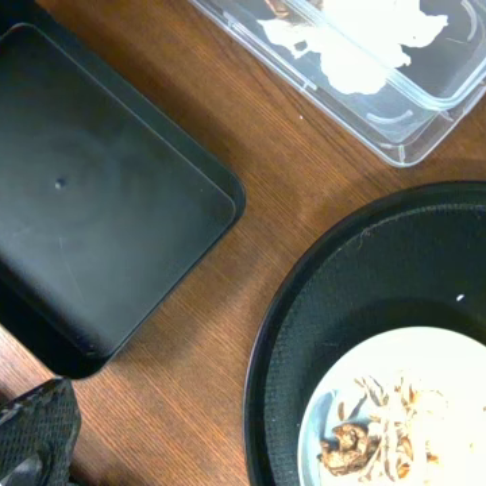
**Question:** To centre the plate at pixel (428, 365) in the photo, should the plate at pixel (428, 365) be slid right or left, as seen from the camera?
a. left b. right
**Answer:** a

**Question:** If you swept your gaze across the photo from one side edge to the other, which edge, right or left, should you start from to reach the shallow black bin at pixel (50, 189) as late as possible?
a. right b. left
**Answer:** a

